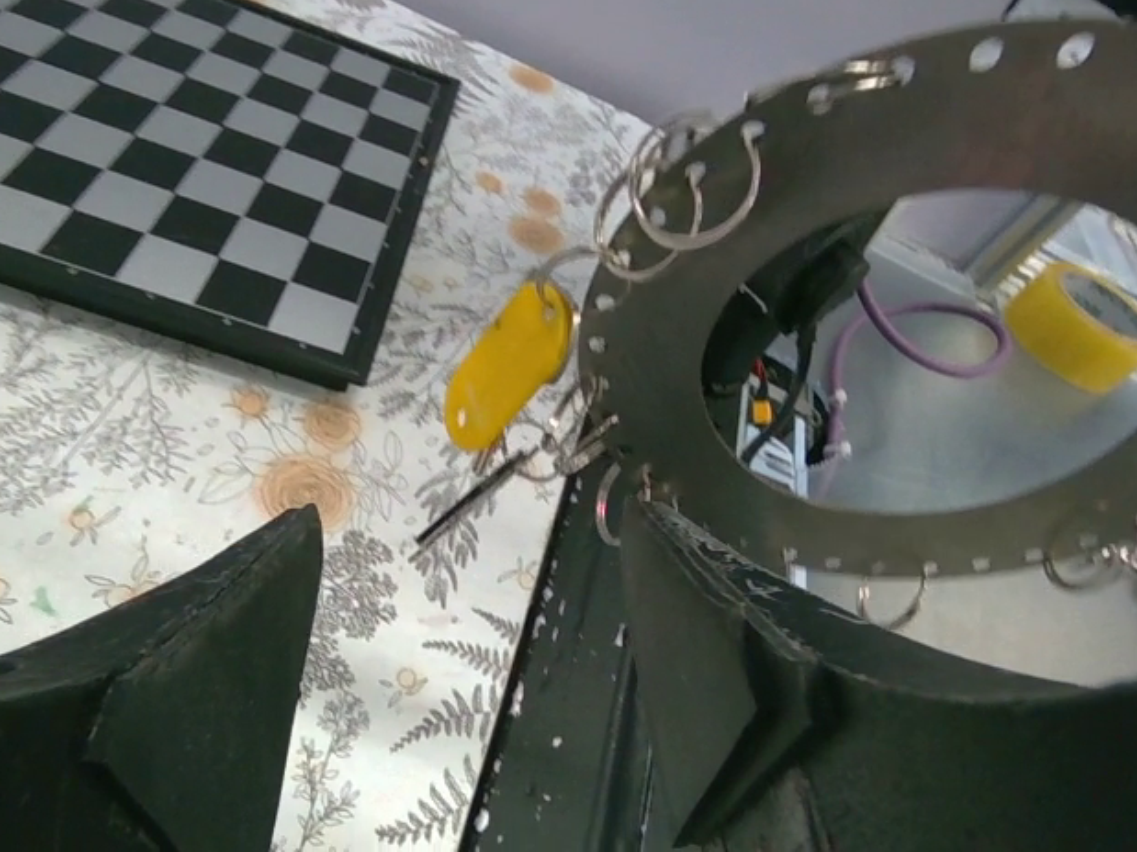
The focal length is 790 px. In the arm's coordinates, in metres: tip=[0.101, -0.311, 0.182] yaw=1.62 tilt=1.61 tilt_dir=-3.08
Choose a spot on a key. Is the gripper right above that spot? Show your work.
Key: pixel (517, 461)
Spot straight below the gripper: (318, 794)
Offset right in the image ≈ 0.070 m
Offset up in the image ≈ 0.152 m
Image right, in the arm's axes = (cos(yaw), sin(yaw)) = (cos(1.62), sin(1.62)) = (-0.049, 0.999)
Image up, in the arm's axes = (-sin(yaw), cos(yaw)) = (-0.999, -0.049)
Move = offset right · image right + offset up · image up = 0.070 · (-0.049, 0.999) + 0.152 · (-0.999, -0.049) = (-0.155, 0.062) m
Target = tip + move = (0.101, -0.311) + (-0.155, 0.062) = (-0.054, -0.249) m
Distance to move = √((-0.155)² + 0.062²) = 0.167 m
Lined up (within 0.02 m)? 0.167 ≥ 0.02, so no
